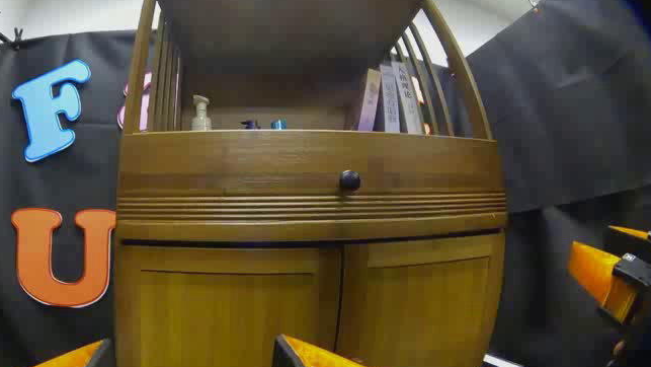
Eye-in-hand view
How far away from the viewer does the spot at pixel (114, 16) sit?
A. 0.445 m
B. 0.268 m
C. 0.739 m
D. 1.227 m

D

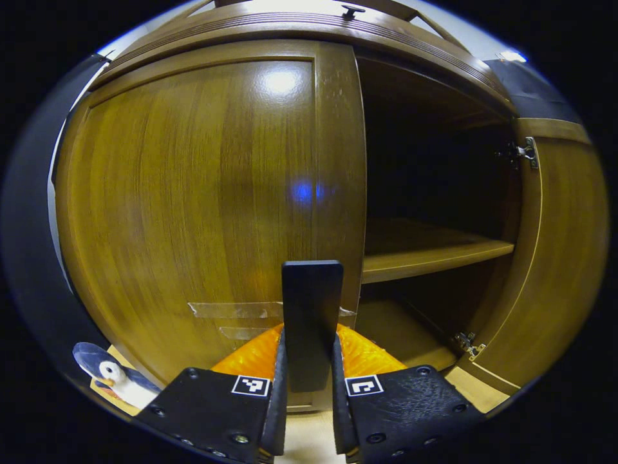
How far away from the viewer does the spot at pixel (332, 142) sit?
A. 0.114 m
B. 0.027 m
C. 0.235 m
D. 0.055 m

A

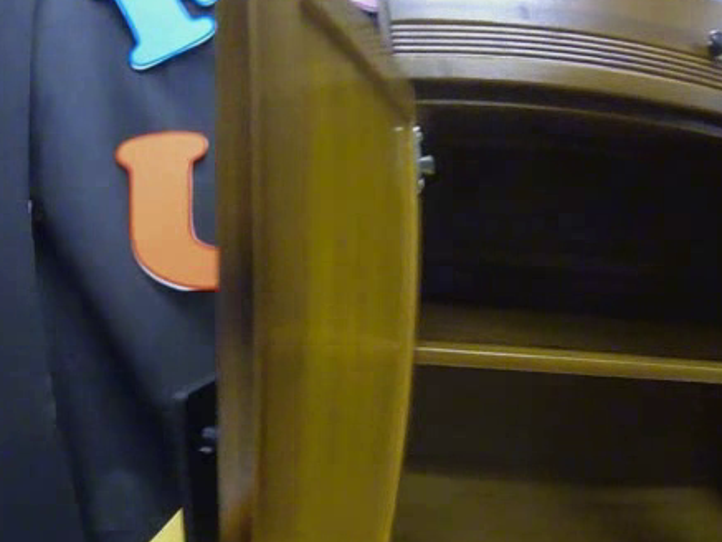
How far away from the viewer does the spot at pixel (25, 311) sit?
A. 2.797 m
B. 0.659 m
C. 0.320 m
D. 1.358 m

B

